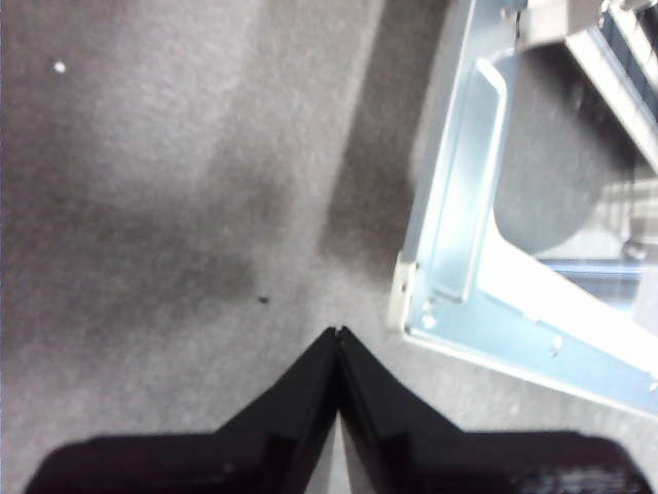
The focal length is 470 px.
Prompt: For this photo, is point column 272, row 297 or point column 503, row 393 closer to the camera?
Response: Point column 272, row 297

Prompt: Give me the direct distance from point column 379, row 295 to point column 332, row 240.
Response: 3.2 centimetres

Prompt: Find the depth of point column 123, row 77.
Response: 12.0 centimetres

Prompt: Work out how far point column 476, row 62 is from the camera's viewpoint.
Response: 15.0 centimetres

Prompt: How far does the camera sit from point column 332, row 240?
Response: 16.5 centimetres

Prompt: Depth to point column 50, row 399, please.
Response: 11.1 centimetres

Prompt: the camera and point column 379, row 295 less than 10 centimetres apart? Write 1 for yes and 0 for no.
Response: 0

Prompt: how far apart point column 503, row 393 and point column 50, row 399
Response: 20.1 centimetres

